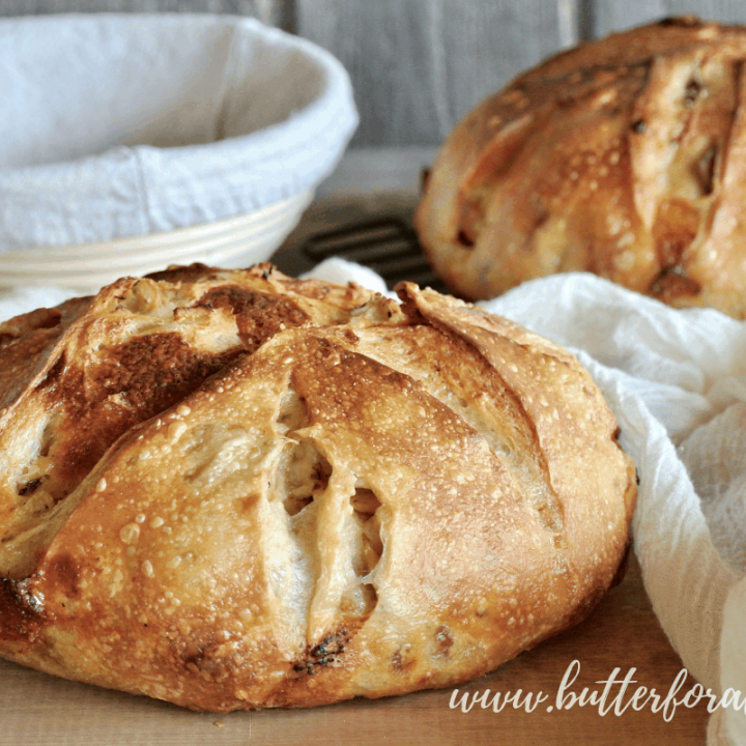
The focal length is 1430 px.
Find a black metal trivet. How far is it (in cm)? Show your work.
Pixel: (376, 250)
Opposite edges: (307, 237), (445, 286)
Apparent size = √((445 - 307)² + (286 - 237)²) = 146 px
Actual size ≈ 8.5 cm
Depth = focal length · actual size / apparent size = 1430 · 8.5 / 146 = 83.3 cm
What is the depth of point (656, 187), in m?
0.714
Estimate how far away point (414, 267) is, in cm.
81.0
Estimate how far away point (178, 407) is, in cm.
53.5
